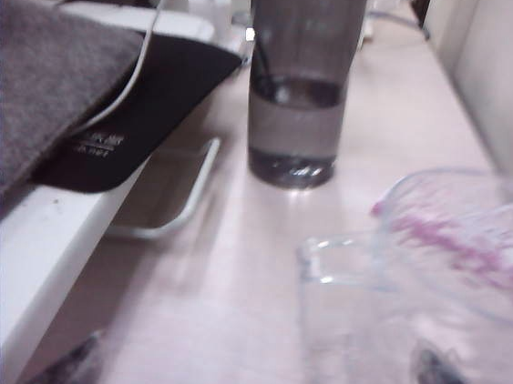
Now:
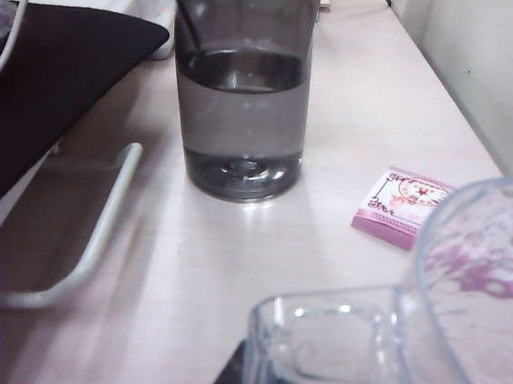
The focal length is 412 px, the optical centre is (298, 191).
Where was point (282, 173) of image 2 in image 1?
[319, 170]
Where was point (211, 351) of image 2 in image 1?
[261, 283]
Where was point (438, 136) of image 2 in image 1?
[452, 152]
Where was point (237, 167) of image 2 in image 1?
[286, 163]
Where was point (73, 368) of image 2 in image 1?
[170, 282]
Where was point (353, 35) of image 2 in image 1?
[391, 63]
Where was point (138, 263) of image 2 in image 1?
[212, 223]
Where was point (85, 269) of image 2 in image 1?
[186, 215]
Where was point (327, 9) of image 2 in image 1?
[370, 41]
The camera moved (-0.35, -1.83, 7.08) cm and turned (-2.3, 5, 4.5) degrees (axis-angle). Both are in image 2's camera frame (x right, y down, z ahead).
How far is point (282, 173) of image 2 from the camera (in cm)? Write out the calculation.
Match in image 1: (319, 170)
Lens distortion: small
Without the rotation = (319, 170) rotated by (2.3, -5, -4.5) degrees = (281, 153)
Shift in y = 153 - 173 = -20 px
Pixels from centre = 153 - 191 = -38 px
Depth = (focal length × move down - pixels from centre × move ahead) / shift = (412 × (-1.83) - (-38) × 7.08) / (-20) = (-753.96 - (-269.04)) / (-20) = -484.92 / (-20) = 24.2 cm
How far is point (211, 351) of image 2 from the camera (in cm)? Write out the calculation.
Match in image 1: (261, 283)
Lens distortion: small
Without the rotation = (261, 283) rotated by (2.3, -5, -4.5) degrees = (232, 271)
Shift in y = 271 - 351 = -80 px
Pixels from centre = 271 - 191 = 80 px
Depth = (focal length × move down - pixels from centre × move ahead) / shift = (412 × (-1.83) - 80 × 7.08) / (-80) = (-753.96 - 566.4) / (-80) = -1320.36 / (-80) = 16.5 cm
